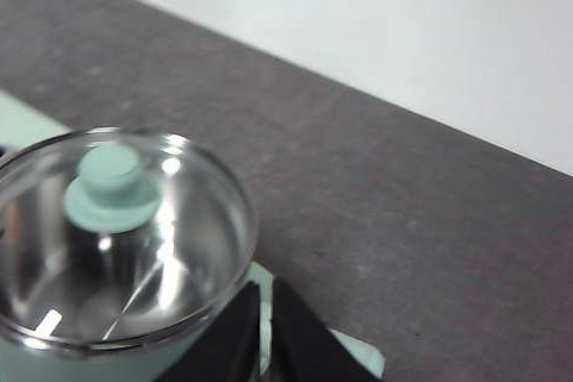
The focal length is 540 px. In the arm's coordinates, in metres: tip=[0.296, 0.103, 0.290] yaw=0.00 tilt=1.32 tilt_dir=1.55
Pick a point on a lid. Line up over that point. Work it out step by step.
Lid: pixel (107, 231)
Spot straight below the gripper: below the image
Offset right in the image ≈ -0.071 m
Offset up in the image ≈ 0.122 m
Image right, in the arm's axes = (cos(yaw), sin(yaw)) = (cos(0.00), sin(0.00)) = (1.000, 0.000)
Image up, in the arm's axes = (-sin(yaw), cos(yaw)) = (0.000, 1.000)
Move = offset right * image right + offset up * image up = -0.071 * (1.000, 0.000) + 0.122 * (0.000, 1.000) = (-0.071, 0.122) m
Goal = tip + move = (0.296, 0.103) + (-0.071, 0.122) = (0.225, 0.225) m
Length of the move = sqrt((-0.071)^2 + 0.122^2) = 0.141 m
Lined up before the move (within 0.02 m)? 0.141 >= 0.02, so no
